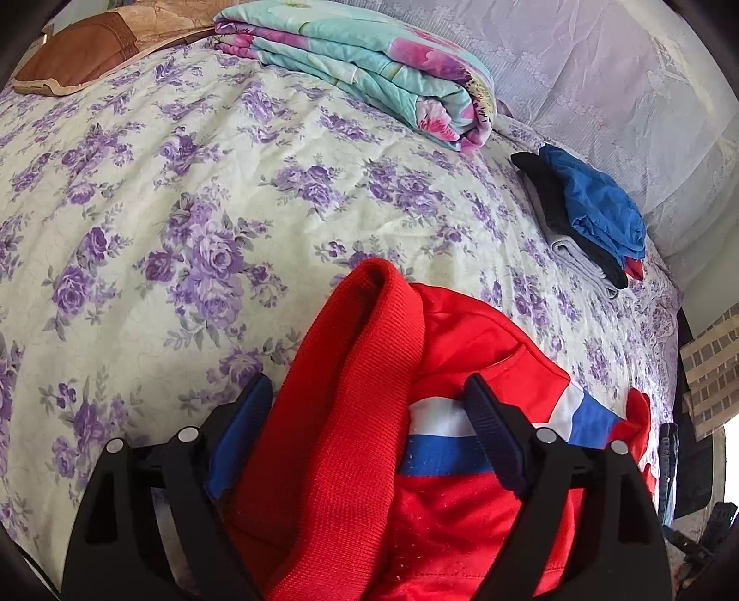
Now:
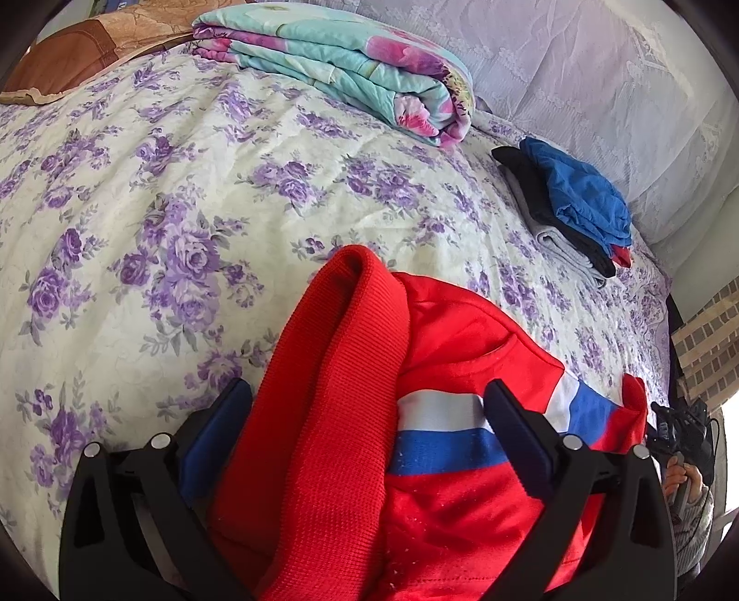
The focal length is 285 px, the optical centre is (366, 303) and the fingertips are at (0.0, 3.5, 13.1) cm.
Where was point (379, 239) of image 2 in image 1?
[398, 246]
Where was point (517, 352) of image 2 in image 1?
[525, 362]
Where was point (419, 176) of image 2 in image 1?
[439, 183]
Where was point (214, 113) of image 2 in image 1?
[238, 113]
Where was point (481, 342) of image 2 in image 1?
[491, 352]
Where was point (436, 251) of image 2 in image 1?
[452, 260]
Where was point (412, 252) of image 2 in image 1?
[429, 260]
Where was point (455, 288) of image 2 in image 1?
[469, 299]
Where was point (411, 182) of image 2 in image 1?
[430, 189]
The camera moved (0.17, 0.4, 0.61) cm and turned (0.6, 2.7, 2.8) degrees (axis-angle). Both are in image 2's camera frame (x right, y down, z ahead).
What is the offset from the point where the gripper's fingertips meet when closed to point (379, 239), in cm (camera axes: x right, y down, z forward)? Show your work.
Match in image 1: (398, 246)
Lens distortion: small
With the camera's turn undone = (398, 246) rotated by (-0.6, -2.7, -2.8) degrees = (382, 248)
Disparity in y = 248 − 239 = 9 px, too small to triangulate
Estimated depth ≈ 16.5 cm
Right of the camera = (x − centre x) × depth / focal length = (379 − 366) × 16.5 / 285 = 0.8 cm
Down from the camera = (y − centre y) × depth / focal length = (239 − 303) × 16.5 / 285 = -3.7 cm
Offset = (right, down, depth) − fingertips = (0.8, -3.7, 16.5) − (0.0, 3.5, 13.1) = (0.8, -7.2, 3.4) cm
Between the fingers? no
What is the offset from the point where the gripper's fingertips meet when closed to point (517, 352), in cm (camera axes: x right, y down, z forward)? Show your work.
Match in image 1: (525, 362)
Lens distortion: too large to triangulate
Estimated depth ≈ 16.9 cm
Right of the camera ≈ 10.1 cm
Down from the camera ≈ 3.2 cm
Offset = (right, down, depth) − fingertips = (10.1, 3.2, 16.9) − (0.0, 3.5, 13.1) = (10.1, -0.3, 3.8) cm
Between the fingers? no
